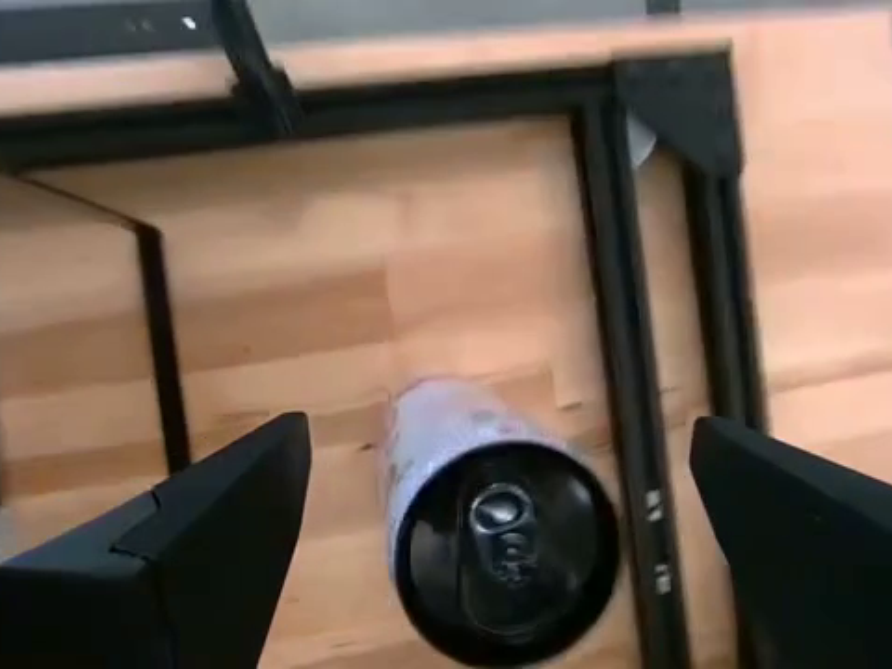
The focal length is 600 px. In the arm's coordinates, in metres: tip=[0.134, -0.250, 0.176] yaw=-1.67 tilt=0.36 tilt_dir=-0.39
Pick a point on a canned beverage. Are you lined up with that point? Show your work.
Canned beverage: at (498, 508)
Where the gripper would land: (440, 365)
Error right in the image ~ 0.002 m
Error up in the image ~ -0.023 m
Image right, in the arm's axes = (cos(yaw), sin(yaw)) = (cos(-1.67), sin(-1.67)) = (-0.099, -0.995)
Image up, in the arm's axes = (-sin(yaw), cos(yaw)) = (0.995, -0.099)
Move = error right * image right + error up * image up = 0.002 * (-0.099, -0.995) + (-0.023) * (0.995, -0.099) = (-0.023, 0.000) m
Target = tip + move = (0.134, -0.250) + (-0.023, 0.000) = (0.111, -0.250) m
Distance to move = sqrt((-0.023)**2 + 0.000**2) = 0.023 m
Lined up (within 0.02 m)? 0.023 >= 0.02, so no
